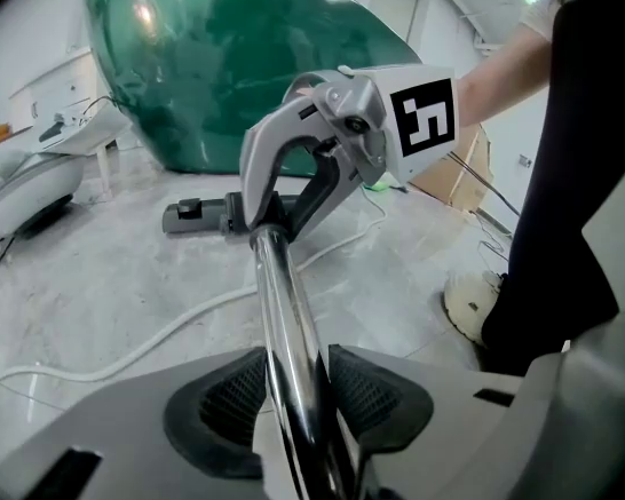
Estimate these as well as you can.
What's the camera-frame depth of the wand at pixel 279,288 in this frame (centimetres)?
roughly 11.8 cm
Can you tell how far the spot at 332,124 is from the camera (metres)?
roughly 0.119 m
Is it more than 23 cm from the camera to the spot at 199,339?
nope
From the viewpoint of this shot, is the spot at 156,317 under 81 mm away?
nope
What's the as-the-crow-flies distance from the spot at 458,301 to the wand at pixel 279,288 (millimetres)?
roughly 257 mm
